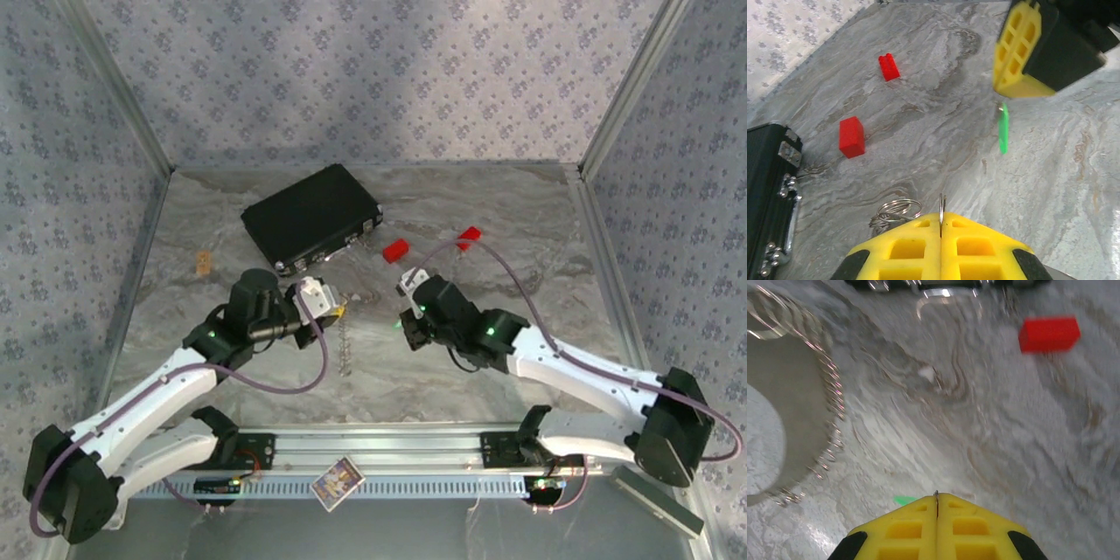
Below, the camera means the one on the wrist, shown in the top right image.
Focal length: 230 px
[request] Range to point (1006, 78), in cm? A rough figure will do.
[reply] 16 cm
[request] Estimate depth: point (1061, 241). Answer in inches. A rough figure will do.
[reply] 9 in
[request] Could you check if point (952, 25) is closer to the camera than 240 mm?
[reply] no
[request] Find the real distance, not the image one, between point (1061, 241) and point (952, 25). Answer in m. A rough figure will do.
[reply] 0.50 m
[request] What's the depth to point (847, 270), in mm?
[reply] 56 mm
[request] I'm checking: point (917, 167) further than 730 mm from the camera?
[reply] no
